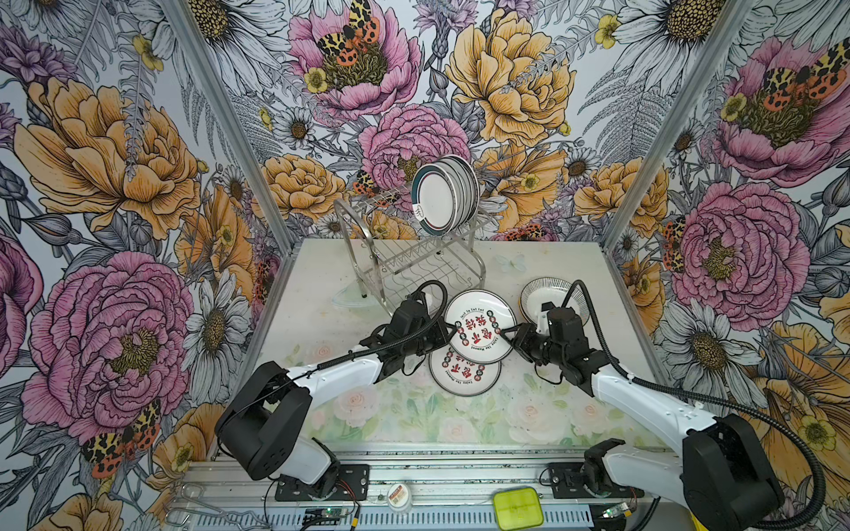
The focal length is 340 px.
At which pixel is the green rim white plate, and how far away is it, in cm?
(438, 201), 80.9 cm
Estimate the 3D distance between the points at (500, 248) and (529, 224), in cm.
13.4
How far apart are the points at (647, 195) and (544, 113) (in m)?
0.439
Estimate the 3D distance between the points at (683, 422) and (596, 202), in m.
0.846
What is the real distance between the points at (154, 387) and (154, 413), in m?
0.052
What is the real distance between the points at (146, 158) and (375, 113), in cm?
52.2
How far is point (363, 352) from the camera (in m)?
0.612
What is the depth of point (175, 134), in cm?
73.3
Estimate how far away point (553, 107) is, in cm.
90.9
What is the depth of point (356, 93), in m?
0.877
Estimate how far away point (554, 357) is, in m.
0.714
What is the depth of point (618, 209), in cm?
116.5
